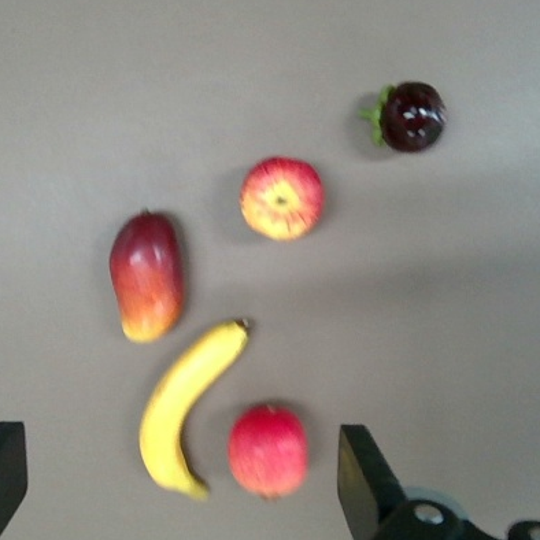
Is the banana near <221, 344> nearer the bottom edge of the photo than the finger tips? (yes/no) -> No.
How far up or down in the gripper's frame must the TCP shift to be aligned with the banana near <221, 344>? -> 6 cm down.
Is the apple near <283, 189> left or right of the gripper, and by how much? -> 7 cm to the right.
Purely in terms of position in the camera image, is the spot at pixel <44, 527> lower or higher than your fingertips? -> Lower.
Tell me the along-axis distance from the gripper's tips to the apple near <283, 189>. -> 30 cm.
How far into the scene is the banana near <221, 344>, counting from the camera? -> 50 cm.
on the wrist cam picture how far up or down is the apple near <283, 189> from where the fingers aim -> 9 cm up.
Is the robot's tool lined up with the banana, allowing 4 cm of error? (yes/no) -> No.
